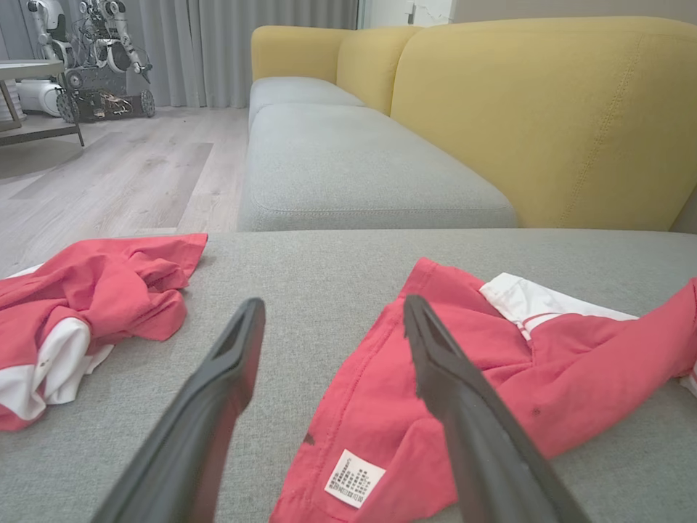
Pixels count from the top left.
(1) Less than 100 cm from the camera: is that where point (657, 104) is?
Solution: Yep.
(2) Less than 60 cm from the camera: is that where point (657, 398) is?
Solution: Yep.
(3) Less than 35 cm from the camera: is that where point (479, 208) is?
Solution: Nope.
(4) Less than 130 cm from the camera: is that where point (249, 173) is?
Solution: Yep.
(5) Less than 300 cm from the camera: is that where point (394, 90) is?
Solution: Yep.
